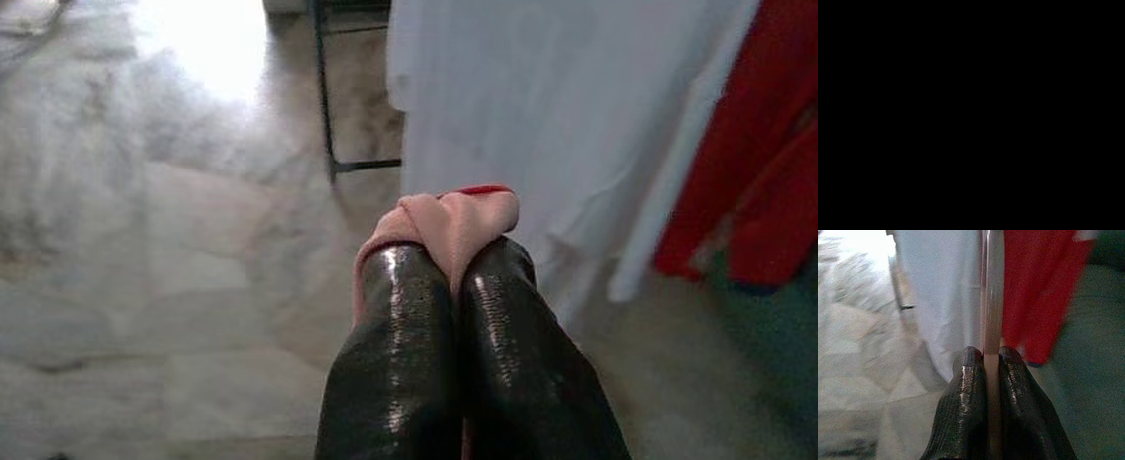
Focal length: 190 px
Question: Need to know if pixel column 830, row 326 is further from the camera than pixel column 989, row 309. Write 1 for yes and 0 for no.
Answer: 1

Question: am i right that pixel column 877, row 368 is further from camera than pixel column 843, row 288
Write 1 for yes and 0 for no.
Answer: 0

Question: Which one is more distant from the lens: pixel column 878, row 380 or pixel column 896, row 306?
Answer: pixel column 896, row 306

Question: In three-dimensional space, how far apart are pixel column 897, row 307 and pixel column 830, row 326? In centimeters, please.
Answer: 32.4

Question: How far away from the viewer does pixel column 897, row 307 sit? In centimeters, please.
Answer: 103.9

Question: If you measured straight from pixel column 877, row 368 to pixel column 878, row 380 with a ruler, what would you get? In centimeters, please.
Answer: 5.7

